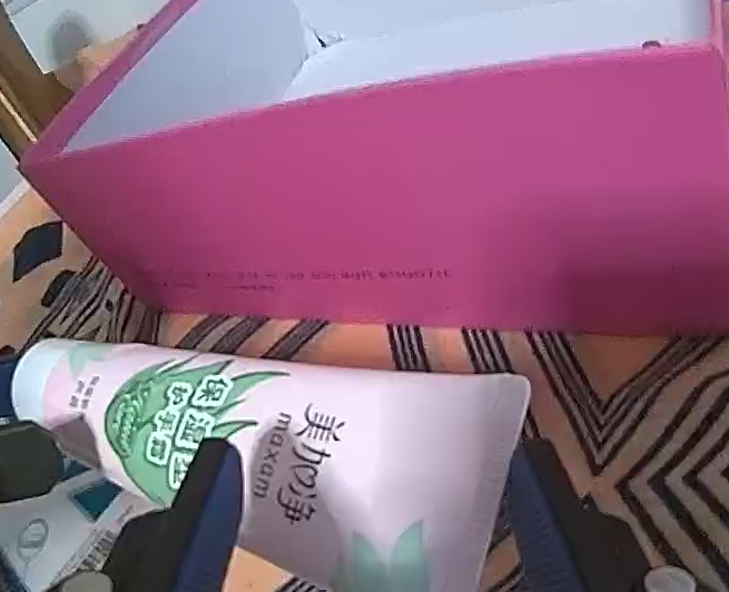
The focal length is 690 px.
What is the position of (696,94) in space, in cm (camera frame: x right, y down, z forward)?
(7.4, -4.5, 13.6)

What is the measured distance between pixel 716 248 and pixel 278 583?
165 millimetres

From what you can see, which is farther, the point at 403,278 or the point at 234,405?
the point at 403,278

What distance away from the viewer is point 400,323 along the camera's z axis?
264 mm

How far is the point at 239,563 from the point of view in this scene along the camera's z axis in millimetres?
216

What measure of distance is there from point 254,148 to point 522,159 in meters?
0.085

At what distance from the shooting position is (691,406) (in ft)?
0.592

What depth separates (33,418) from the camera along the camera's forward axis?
0.181 m

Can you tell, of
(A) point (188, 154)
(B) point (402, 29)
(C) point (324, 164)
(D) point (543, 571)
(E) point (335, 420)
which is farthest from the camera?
(B) point (402, 29)

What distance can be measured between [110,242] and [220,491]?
0.749 feet

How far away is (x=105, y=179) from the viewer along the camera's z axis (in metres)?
0.259

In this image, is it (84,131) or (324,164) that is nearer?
(324,164)

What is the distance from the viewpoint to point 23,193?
0.589 m

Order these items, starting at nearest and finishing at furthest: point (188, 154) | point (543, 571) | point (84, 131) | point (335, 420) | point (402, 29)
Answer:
point (543, 571) → point (335, 420) → point (188, 154) → point (84, 131) → point (402, 29)

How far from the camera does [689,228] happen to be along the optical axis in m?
0.168

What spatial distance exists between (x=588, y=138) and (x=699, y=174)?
0.097 ft

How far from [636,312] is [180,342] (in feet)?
0.679

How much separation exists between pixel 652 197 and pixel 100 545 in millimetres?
222

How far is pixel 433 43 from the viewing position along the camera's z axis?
15.72 inches

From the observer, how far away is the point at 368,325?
27.2 cm

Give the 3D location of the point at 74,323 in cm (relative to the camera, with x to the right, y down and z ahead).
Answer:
(-16.8, 1.6, 37.4)

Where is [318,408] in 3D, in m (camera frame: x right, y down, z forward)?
(-0.009, 0.023, 0.136)

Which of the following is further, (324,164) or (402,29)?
(402,29)
